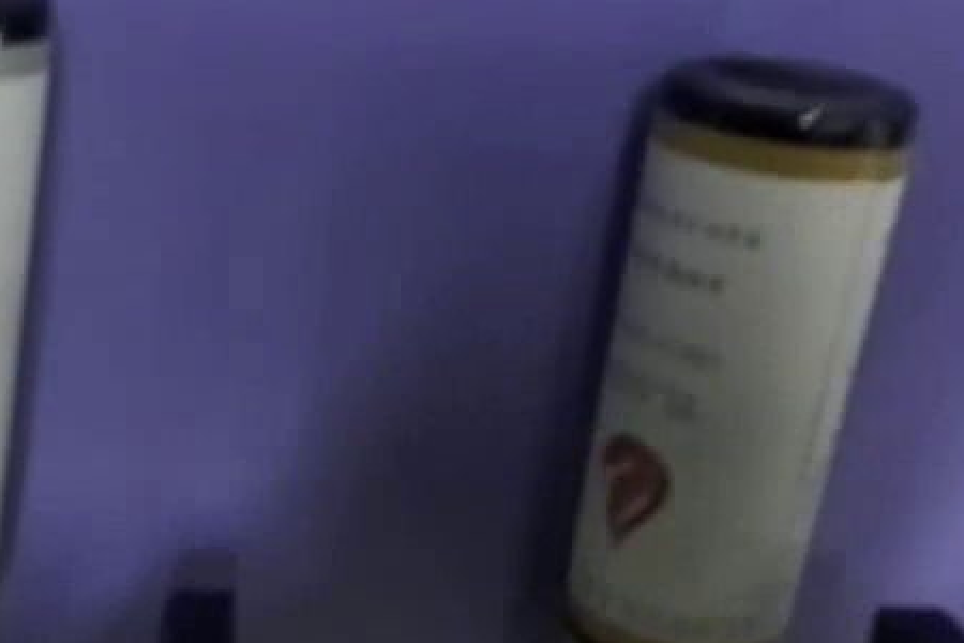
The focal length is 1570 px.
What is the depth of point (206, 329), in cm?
17.1
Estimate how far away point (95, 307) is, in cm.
16.8
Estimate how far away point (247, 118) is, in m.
0.16
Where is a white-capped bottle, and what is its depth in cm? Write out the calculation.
Location: (782, 136)
Opposite edges: (598, 406), (831, 453)
Span in the image = √((831 - 598)² + (453 - 406)²) = 238 px
Real span ≈ 2.4 cm
Distance from the camera = focal length × real span / span in the image = 1570 × 2.4 / 238 = 15.8 cm
